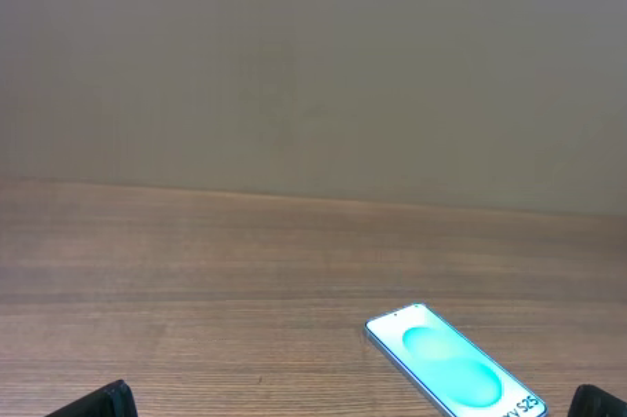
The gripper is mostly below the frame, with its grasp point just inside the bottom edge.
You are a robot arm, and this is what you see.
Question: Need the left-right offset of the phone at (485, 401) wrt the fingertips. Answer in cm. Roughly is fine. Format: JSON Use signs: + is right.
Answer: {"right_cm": 9}

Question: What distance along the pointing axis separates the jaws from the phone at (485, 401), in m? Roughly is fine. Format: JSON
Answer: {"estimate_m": 0.17}

